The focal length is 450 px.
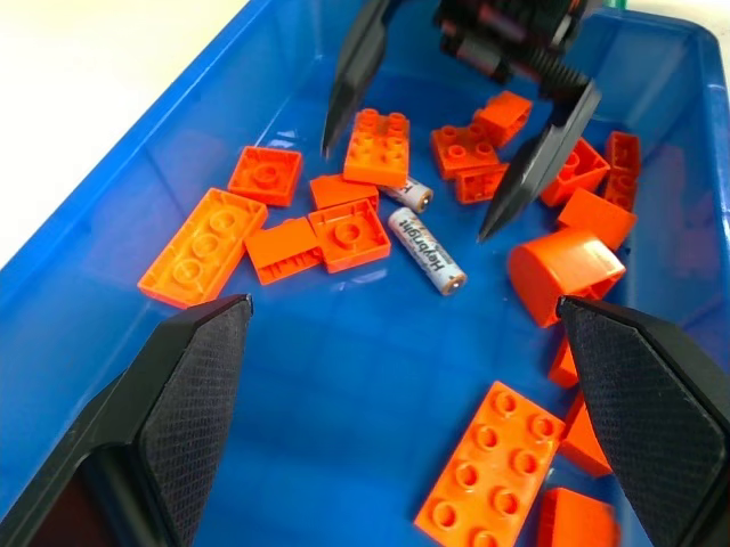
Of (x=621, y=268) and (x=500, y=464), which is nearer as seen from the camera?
(x=500, y=464)

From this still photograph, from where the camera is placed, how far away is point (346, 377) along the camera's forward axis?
0.187 m

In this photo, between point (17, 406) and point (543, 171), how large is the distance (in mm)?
208

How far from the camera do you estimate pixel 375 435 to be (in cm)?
17.4

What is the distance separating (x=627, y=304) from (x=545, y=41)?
0.380 feet

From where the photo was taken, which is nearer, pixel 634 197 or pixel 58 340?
pixel 58 340

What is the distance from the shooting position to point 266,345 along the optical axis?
0.193 meters

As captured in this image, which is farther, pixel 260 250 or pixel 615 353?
pixel 260 250

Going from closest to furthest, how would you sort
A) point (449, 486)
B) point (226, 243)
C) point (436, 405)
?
1. point (449, 486)
2. point (436, 405)
3. point (226, 243)

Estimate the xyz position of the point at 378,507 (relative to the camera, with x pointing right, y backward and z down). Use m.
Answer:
(0.005, -0.161, 0.083)

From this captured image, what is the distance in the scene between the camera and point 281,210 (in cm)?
23.1

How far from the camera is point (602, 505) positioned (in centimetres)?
15.0

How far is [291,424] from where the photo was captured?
17.6 centimetres

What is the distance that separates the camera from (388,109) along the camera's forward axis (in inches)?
10.89

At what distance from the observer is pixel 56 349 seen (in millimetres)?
162

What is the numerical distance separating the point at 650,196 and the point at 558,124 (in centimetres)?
7.8

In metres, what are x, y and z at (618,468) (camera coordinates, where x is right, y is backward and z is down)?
(0.045, -0.078, 0.034)

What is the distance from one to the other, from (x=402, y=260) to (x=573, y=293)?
7.8cm

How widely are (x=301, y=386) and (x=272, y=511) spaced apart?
0.152 feet

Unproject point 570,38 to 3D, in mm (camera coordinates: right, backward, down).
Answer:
(78, -169, -91)

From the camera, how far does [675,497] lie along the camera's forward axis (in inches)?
2.50

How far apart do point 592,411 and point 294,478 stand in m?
0.115

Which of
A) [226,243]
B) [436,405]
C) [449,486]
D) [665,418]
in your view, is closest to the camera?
[665,418]
